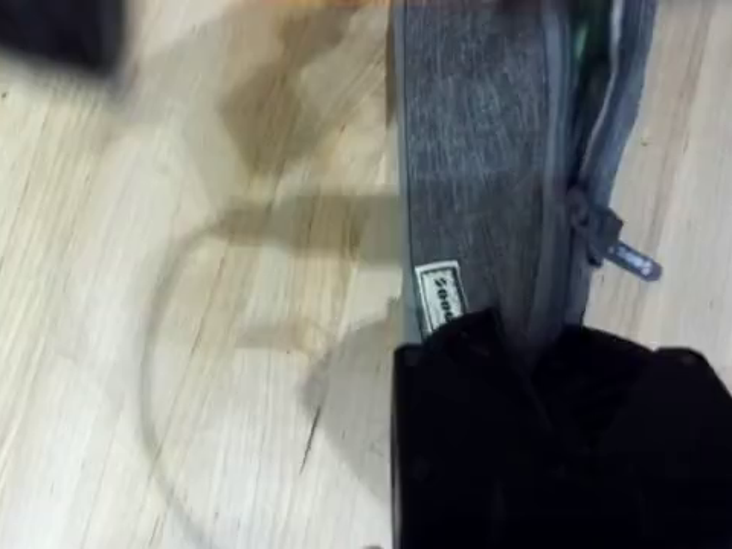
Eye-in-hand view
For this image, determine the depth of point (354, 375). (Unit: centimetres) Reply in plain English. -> 26.4 cm, roughly.
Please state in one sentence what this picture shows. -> The picture shows a black gripper over a grey, partly unzipped fabric case on a pale wooden surface.
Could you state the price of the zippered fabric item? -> The price of the item cannot be determined from the photograph.
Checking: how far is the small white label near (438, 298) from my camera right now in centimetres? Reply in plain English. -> Its depth is about 21.2 cm.
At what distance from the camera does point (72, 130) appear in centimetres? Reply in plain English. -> Estimated at 28.3 cm.
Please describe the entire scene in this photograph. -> A grey fabric case with an open zipper lies on a light wooden surface, with a small rectangular label sewn near its edge. A black gripper reaches in from the lower right and covers part of the case. Soft shadows fall across the wood on the left, and a blurry dark shape appears in the upper left corner.
